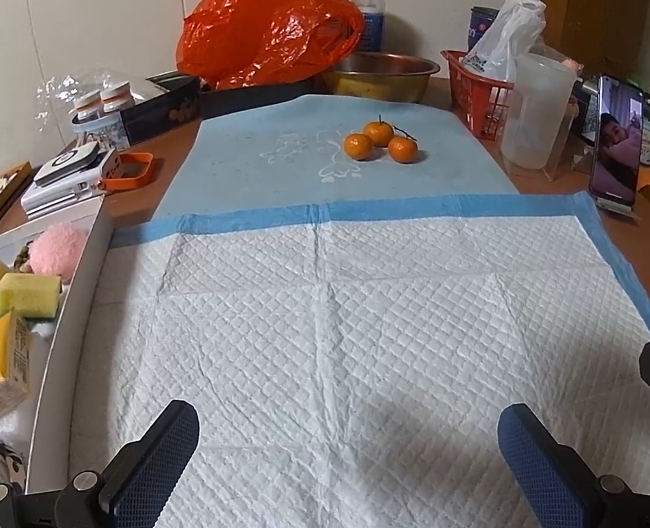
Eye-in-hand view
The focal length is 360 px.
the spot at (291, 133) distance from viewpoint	0.478 m
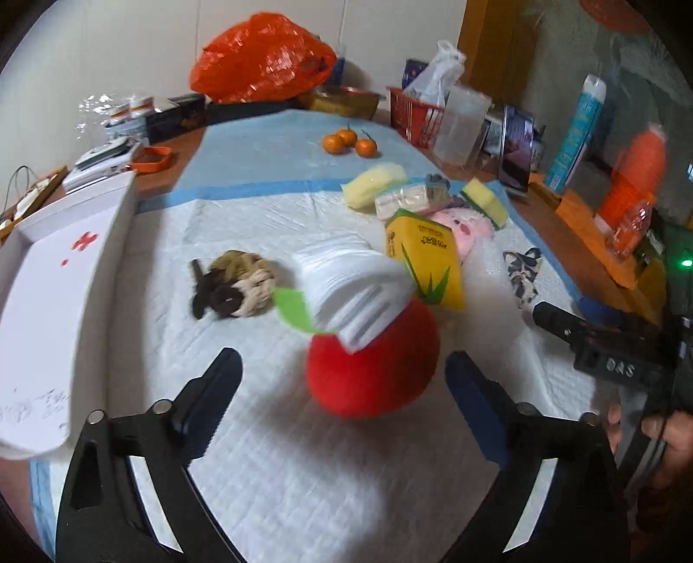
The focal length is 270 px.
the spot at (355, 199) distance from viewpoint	0.248 m
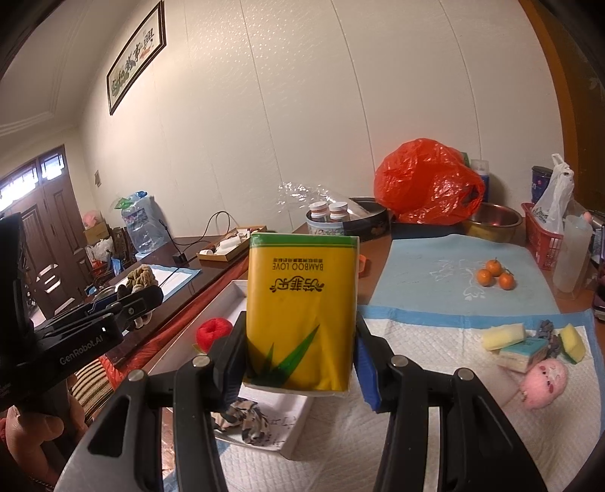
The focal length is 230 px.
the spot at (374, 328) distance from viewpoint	0.343 m
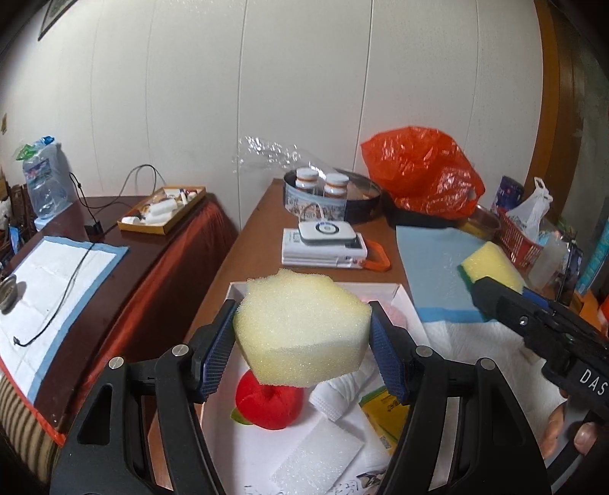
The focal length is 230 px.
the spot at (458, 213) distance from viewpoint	0.484 m
